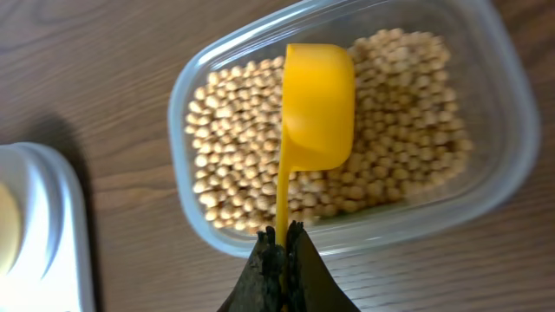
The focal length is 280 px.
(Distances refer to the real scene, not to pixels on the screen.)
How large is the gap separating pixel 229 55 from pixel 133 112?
0.493ft

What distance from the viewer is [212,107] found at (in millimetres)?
158

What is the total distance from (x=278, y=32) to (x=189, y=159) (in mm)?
82

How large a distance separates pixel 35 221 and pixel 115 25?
195 millimetres

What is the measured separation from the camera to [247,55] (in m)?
0.156

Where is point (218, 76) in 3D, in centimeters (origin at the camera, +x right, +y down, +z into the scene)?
(-3.2, -4.4, 16.0)

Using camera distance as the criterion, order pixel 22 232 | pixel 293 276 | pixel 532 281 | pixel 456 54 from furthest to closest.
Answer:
pixel 22 232 > pixel 532 281 > pixel 456 54 > pixel 293 276

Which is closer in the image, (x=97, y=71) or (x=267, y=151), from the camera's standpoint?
(x=267, y=151)

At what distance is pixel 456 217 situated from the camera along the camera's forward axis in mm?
111

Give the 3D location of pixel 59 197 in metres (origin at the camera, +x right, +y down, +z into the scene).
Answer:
(-0.186, 0.037, 0.241)

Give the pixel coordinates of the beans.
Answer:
(395, 130)

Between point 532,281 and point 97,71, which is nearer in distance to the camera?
point 532,281

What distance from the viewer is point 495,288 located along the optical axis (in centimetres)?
15.9

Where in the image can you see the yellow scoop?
(318, 103)

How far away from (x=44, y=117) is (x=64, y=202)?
0.118 m

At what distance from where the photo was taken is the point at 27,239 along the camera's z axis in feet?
0.758

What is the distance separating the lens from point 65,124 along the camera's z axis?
0.287 meters

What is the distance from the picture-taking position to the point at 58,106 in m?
0.294

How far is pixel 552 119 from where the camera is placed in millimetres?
159
